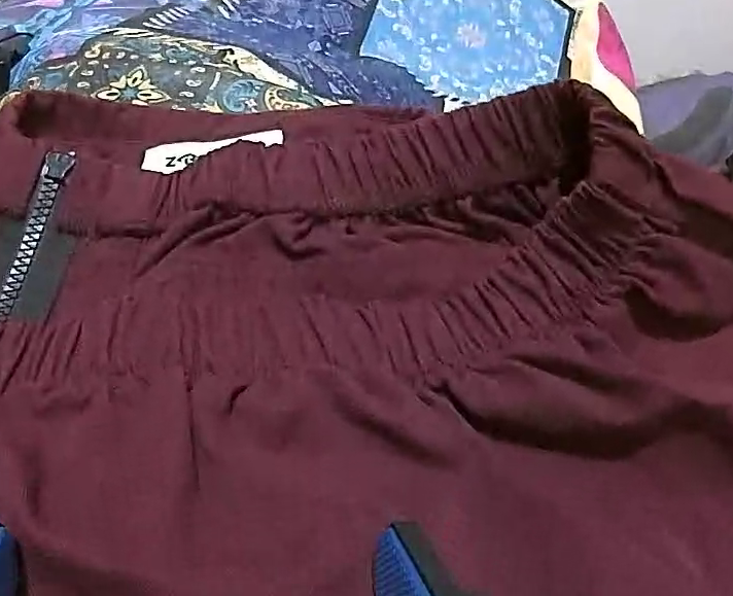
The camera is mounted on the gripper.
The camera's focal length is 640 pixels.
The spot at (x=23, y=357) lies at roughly 6 inches from the camera.
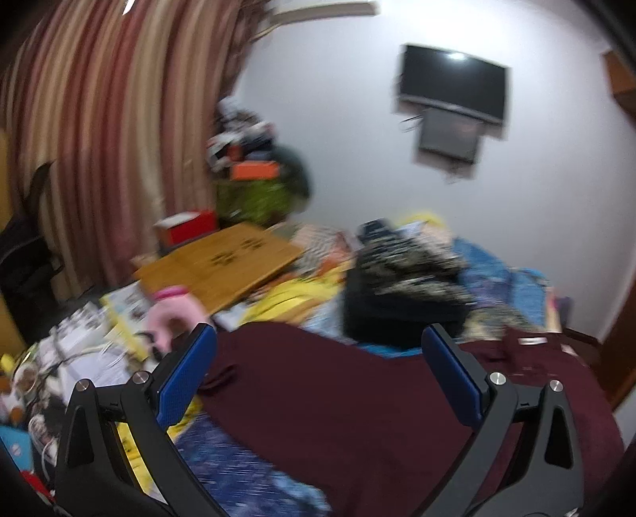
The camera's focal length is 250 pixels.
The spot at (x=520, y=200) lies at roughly 45 inches from the camera.
